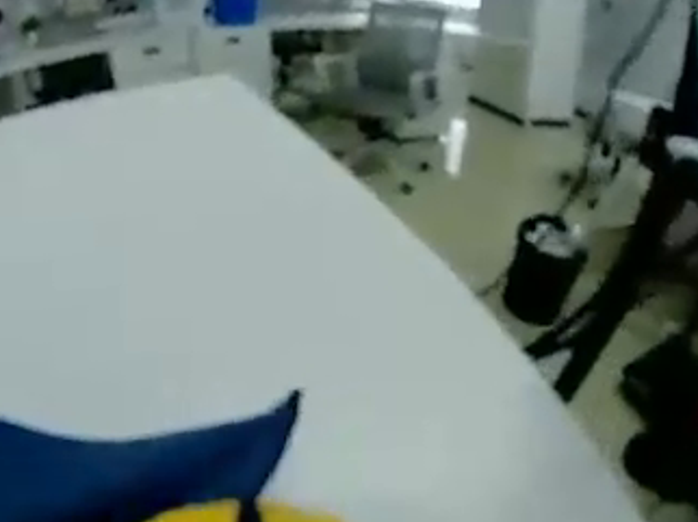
How much farther into the scene does the point at (3, 219) lie than the point at (319, 479) (mm)?
Answer: 186
I'd like the distance from the camera to the point at (378, 76). (in mm)
Answer: 2281
What is the Euclidean distance between the point at (378, 76) and the point at (525, 364) (mm)?
Answer: 2261
Judging by depth only, is the point at (230, 358) nearer to the viewer than the point at (146, 297)? (Y/N)
Answer: Y
How far away from the viewer does the point at (525, 364) sit (mm)?
Answer: 269
Judging from the image, how far is the point at (3, 219) from the point at (230, 358) (mm)?
Answer: 338
